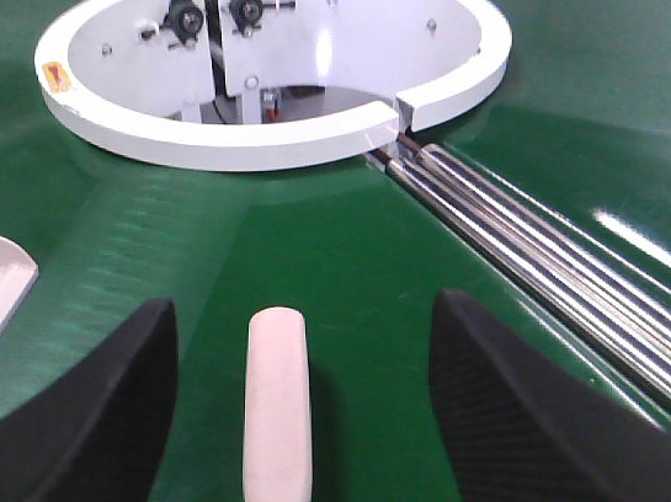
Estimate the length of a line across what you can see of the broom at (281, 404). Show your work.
Real size ≈ 3.9 cm
Endpoints: (244, 404), (309, 404)
Size in the image = 309 - 244 = 65 px
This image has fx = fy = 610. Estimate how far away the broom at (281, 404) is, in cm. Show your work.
Distance = focal length × real size / size in the image = 610 × 3.9 / 65 = 36.6 cm
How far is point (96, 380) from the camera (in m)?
0.086
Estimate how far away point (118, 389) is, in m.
0.085
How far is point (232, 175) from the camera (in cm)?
63.0
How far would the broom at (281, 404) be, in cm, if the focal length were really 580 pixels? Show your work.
Distance = focal length × real size / size in the image = 580 × 3.9 / 65 = 34.8 cm
